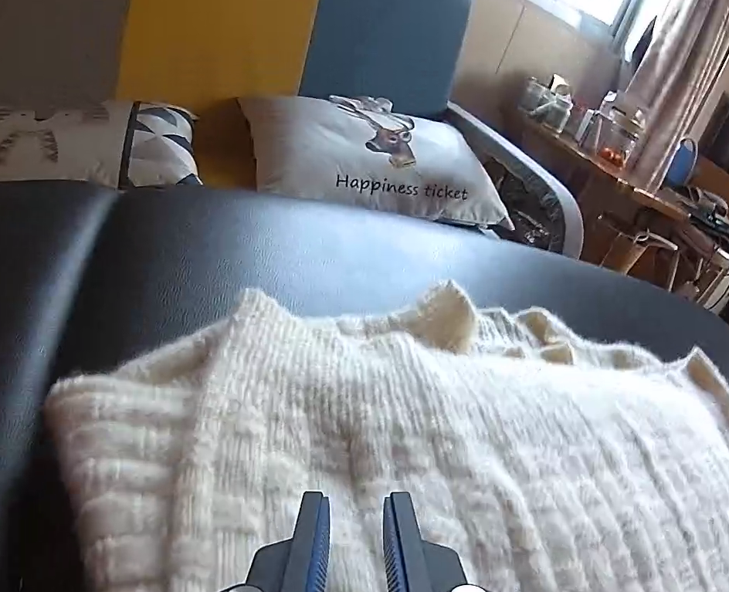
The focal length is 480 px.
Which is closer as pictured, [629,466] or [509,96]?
[629,466]

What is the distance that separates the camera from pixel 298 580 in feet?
0.255

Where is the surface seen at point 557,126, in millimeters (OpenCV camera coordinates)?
(588, -545, 1325)

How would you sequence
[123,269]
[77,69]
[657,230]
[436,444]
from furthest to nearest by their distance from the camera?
[657,230]
[77,69]
[123,269]
[436,444]

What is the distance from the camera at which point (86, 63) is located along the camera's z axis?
74.0 centimetres

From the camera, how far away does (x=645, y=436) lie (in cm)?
22.1

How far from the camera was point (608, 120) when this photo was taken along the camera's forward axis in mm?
1298

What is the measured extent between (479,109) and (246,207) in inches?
50.14

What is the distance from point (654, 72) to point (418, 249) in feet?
5.261

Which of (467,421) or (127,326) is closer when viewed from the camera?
(467,421)

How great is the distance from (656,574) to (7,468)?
284mm

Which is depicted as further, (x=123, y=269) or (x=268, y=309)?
(x=123, y=269)

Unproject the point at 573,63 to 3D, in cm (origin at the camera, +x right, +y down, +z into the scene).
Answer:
(73.0, -85.9, 144.0)

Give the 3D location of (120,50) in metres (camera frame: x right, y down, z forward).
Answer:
(-0.461, -0.504, 0.757)

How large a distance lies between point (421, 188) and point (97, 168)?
22.08 inches

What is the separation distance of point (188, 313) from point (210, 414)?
0.386 feet

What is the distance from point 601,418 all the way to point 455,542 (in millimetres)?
123

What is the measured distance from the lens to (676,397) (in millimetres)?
281

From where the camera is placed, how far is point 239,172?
83.7cm

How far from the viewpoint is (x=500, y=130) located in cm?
149.0

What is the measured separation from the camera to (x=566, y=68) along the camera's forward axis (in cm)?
144.2

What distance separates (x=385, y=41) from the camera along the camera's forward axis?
3.158 feet

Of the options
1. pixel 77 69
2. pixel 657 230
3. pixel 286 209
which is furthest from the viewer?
pixel 657 230
